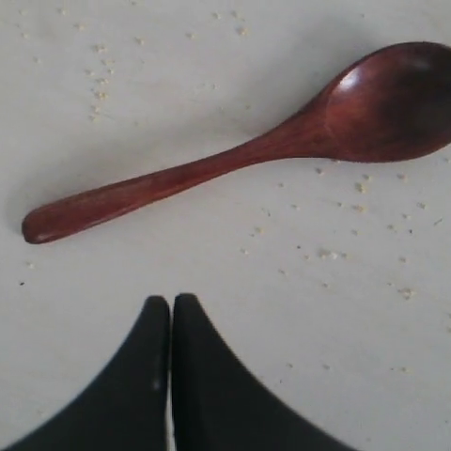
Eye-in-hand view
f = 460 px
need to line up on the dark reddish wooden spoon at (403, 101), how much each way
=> You point straight at the dark reddish wooden spoon at (403, 101) after moving 83 millimeters to the right and 49 millimeters up.
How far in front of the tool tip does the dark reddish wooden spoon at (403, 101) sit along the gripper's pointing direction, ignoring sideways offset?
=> Along where the gripper points, the separation between its tips and the dark reddish wooden spoon at (403, 101) is 66 millimeters.
